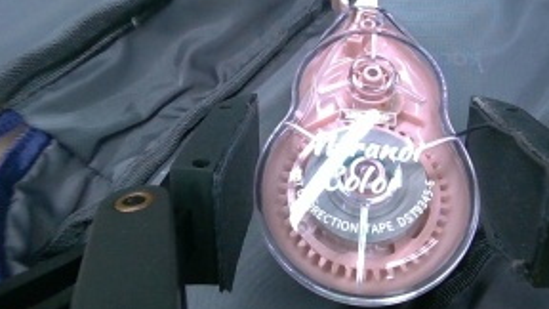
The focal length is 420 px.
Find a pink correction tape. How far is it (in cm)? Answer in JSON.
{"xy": [368, 203], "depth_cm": 7.4}
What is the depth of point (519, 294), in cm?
11.1
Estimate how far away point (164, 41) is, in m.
0.136
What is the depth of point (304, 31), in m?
0.160
